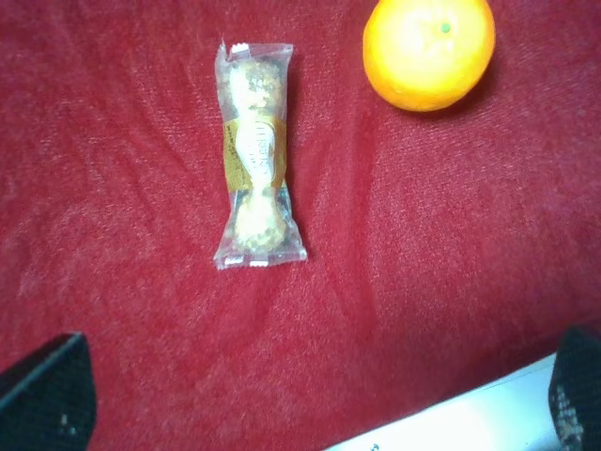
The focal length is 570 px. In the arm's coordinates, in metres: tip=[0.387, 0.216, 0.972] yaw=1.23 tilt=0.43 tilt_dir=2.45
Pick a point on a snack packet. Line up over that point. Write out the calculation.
Snack packet: at (255, 155)
Where the gripper would land: (251, 276)
Error right in the image: about 0.001 m
Error up in the image: about 0.072 m
Image right, in the arm's axes = (cos(yaw), sin(yaw)) = (cos(1.23), sin(1.23)) = (0.334, 0.942)
Image up, in the arm's axes = (-sin(yaw), cos(yaw)) = (-0.942, 0.334)
Move = error right * image right + error up * image up = 0.001 * (0.334, 0.942) + 0.072 * (-0.942, 0.334) = (-0.067, 0.025) m
Target = tip + move = (0.387, 0.216) + (-0.067, 0.025) = (0.320, 0.241) m
Distance to move = sqrt((-0.067)^2 + 0.025^2) = 0.072 m
Lined up before moving (within 0.02 m)? 0.072 >= 0.02, so no
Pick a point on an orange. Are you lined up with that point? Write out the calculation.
Orange: at (429, 49)
Where the gripper would land: (251, 276)
Error right in the image: about 0.094 m
Error up in the image: about 0.127 m
Image right, in the arm's axes = (cos(yaw), sin(yaw)) = (cos(1.23), sin(1.23)) = (0.334, 0.942)
Image up, in the arm's axes = (-sin(yaw), cos(yaw)) = (-0.942, 0.334)
Move = error right * image right + error up * image up = 0.094 * (0.334, 0.942) + 0.127 * (-0.942, 0.334) = (-0.088, 0.131) m
Target = tip + move = (0.387, 0.216) + (-0.088, 0.131) = (0.299, 0.347) m
Distance to move = sqrt((-0.088)^2 + 0.131^2) = 0.158 m
Lined up (within 0.02 m)? 0.158 >= 0.02, so no
